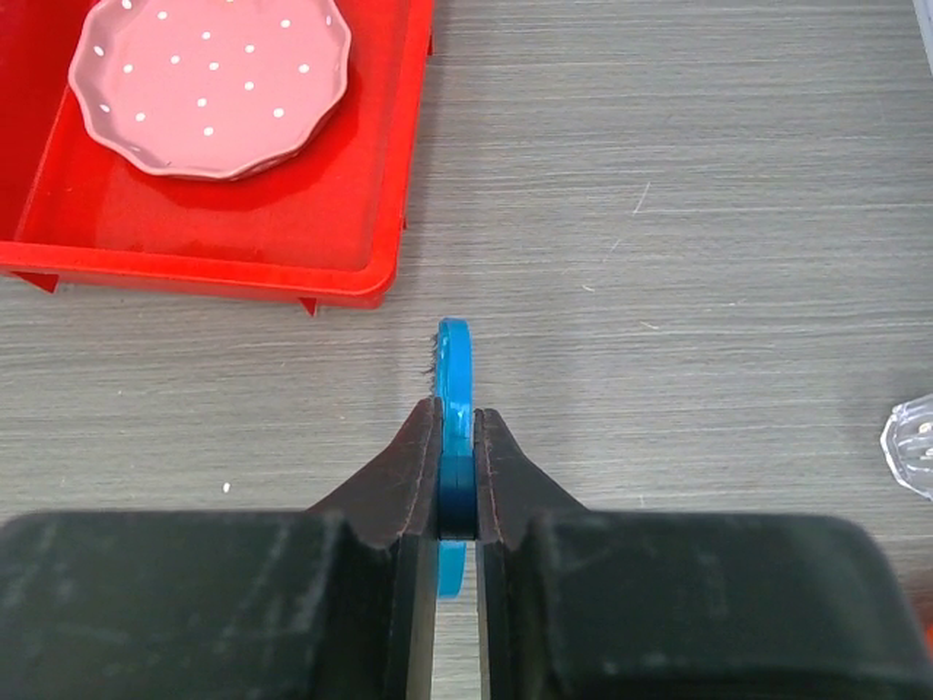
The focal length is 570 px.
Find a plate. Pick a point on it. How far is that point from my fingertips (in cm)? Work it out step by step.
Where the fingertips would meet: pixel (458, 418), depth ~ 14.9 cm
Plate: pixel (198, 88), depth ~ 40.9 cm
Ahead = object depth - fingertip depth = 40.9 - 14.9 = 26.0 cm
Right of the fingertips ~ -19.2 cm
Down from the fingertips ~ -20.7 cm
Straight-line distance = sqrt(ahead**2 + right**2 + down**2) = sqrt(26.0**2 + (-19.2)**2 + (-20.7)**2) = 38.4 cm
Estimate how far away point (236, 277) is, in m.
0.306
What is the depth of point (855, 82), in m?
0.430
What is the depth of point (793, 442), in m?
0.361
